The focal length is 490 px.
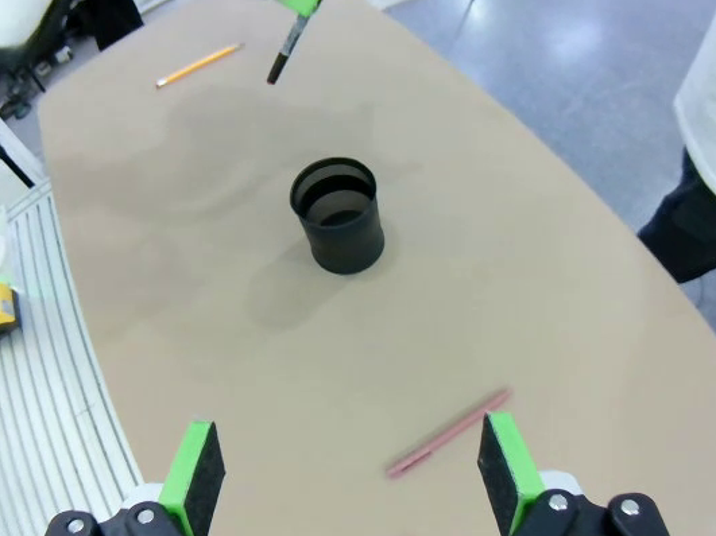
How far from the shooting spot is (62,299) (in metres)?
0.714

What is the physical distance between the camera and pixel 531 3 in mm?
2196

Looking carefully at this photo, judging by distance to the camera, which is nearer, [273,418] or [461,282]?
[273,418]

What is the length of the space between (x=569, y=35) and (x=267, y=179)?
212.8 cm

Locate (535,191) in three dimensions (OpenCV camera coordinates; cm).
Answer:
(20.8, -9.0, 54.3)

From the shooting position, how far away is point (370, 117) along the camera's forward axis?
0.625 metres

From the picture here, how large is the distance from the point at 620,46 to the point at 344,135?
2125 mm

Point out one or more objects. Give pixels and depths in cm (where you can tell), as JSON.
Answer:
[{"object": "reddish pen", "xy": [449, 432], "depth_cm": 43.0}, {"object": "cup", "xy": [339, 213]}, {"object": "pencil", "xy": [197, 66], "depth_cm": 72.4}]

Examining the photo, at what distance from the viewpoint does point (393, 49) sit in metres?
0.686

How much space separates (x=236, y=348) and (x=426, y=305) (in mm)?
204

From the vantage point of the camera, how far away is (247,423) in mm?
462

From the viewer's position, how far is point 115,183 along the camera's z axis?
2.078ft

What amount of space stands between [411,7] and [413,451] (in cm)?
236.3

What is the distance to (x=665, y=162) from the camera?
1669 millimetres

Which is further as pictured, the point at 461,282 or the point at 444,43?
the point at 444,43

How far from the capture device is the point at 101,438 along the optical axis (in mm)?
605

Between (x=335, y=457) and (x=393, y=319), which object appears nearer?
(x=335, y=457)

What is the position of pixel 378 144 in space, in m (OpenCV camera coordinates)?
(0.026, -0.155, 0.601)
